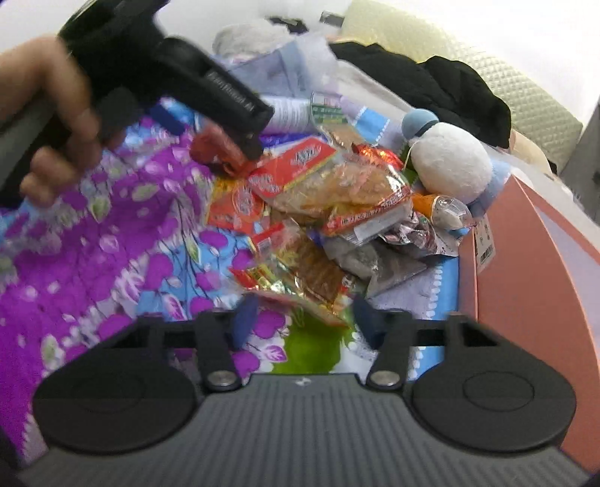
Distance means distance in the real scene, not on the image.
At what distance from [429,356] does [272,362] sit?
11.9cm

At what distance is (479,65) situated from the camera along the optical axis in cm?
126.2

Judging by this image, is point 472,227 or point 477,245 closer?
point 477,245

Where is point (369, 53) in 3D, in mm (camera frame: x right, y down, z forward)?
(175, -483, 626)

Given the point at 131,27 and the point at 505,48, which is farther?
the point at 505,48

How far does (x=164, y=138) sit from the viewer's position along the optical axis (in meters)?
0.288

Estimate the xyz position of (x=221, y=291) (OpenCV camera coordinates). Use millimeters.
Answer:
(-54, 39, 174)

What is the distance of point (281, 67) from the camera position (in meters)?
0.354

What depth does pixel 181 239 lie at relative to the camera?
18.4 centimetres

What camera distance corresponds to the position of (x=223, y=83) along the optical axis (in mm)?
143

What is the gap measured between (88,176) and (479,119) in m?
0.925

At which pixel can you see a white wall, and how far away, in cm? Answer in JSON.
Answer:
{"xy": [206, 20], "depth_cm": 107.1}

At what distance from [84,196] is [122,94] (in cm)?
12.2

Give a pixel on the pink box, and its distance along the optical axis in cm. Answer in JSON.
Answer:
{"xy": [525, 299], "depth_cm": 13.6}

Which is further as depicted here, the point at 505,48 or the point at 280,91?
the point at 505,48

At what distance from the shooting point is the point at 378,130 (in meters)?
0.457

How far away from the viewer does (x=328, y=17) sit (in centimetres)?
155.9

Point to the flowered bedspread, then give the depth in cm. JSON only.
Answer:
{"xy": [94, 263], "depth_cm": 15.5}

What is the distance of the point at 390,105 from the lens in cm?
54.6

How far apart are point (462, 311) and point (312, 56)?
40.4cm
